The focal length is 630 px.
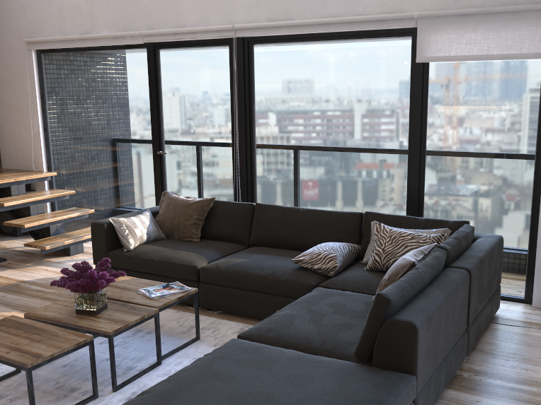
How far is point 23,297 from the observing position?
16.6 feet

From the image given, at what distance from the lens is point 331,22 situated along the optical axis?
198 inches

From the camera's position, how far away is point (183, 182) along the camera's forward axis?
6208mm

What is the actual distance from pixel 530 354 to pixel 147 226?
305 cm

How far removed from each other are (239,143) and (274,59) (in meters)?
0.80

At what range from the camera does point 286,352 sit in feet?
9.85

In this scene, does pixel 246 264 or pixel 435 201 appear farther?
pixel 435 201

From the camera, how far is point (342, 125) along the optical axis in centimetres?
524

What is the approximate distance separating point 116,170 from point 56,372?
3.27 m

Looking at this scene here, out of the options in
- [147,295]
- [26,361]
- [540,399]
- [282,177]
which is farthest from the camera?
[282,177]

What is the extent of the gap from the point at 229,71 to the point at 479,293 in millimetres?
3091

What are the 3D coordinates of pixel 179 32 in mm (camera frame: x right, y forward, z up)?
(-819, 5787, 1537)

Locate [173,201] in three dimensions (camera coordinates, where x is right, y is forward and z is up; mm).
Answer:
(-828, 5394, 10)

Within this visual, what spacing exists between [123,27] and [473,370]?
4532mm

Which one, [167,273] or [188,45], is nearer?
[167,273]

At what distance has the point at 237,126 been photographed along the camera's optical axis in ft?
18.7

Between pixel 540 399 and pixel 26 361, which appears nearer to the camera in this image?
pixel 26 361

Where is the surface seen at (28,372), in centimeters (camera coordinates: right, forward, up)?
(-113, 295, -80)

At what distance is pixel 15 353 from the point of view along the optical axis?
3.07 meters

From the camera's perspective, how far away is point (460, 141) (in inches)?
187

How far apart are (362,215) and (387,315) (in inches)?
76.3

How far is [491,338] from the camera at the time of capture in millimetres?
4002

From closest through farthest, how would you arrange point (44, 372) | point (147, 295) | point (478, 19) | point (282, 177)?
point (44, 372), point (147, 295), point (478, 19), point (282, 177)
